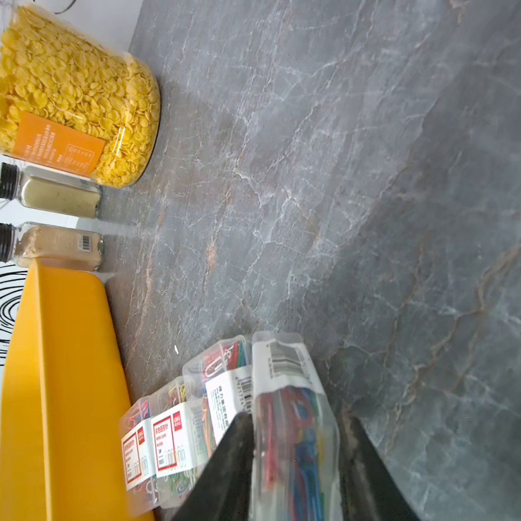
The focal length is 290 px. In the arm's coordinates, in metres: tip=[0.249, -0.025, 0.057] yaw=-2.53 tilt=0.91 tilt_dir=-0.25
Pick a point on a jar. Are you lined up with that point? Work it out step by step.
Jar: at (69, 248)
Spot straight below the gripper: (366, 396)
Offset right in the image ≈ -0.385 m
Offset up in the image ≈ 0.110 m
Image right, in the arm's axes = (cos(yaw), sin(yaw)) = (cos(-2.53), sin(-2.53)) = (-0.819, -0.574)
Image up, in the arm's axes = (-sin(yaw), cos(yaw)) = (0.574, -0.819)
Move = offset right × image right + offset up × image up = -0.385 × (-0.819, -0.574) + 0.110 × (0.574, -0.819) = (0.378, 0.131) m
Target = tip + move = (0.249, -0.025) + (0.378, 0.131) = (0.627, 0.106) m
Distance to move = √(0.378² + 0.131²) = 0.400 m
Lined up (within 0.02 m)? 0.400 ≥ 0.02, so no
